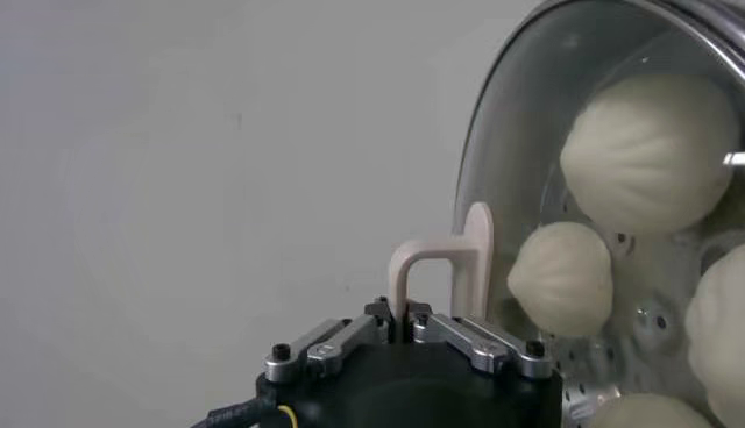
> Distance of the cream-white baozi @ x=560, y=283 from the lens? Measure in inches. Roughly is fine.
Its depth is about 9in.
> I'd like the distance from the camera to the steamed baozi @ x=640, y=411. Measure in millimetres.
I'd say 174mm.
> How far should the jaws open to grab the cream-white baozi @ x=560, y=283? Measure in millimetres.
About 63mm, judging by the image.
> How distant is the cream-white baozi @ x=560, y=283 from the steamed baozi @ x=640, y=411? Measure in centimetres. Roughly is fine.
8cm
